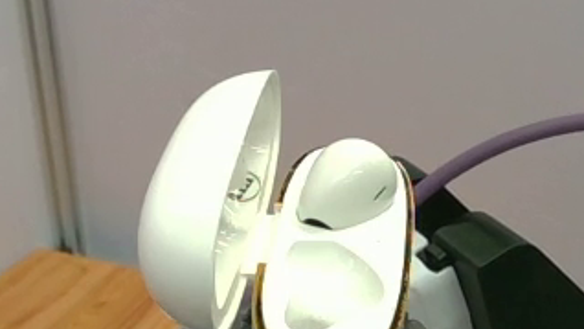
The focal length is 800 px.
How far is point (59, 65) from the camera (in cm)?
96.4
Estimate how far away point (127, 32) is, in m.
0.911
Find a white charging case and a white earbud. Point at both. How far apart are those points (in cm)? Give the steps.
White charging case: at (226, 239), depth: about 12.1 cm
White earbud: at (351, 184), depth: about 12.8 cm
Offset across the image: about 2.1 cm
Depth offset = 12.8 - 12.1 = 0.7 cm
Distance = sqrt(offset across the image^2 + depth offset^2) = sqrt(2.1^2 + 0.7^2) = 2.2 cm
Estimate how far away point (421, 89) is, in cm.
82.2
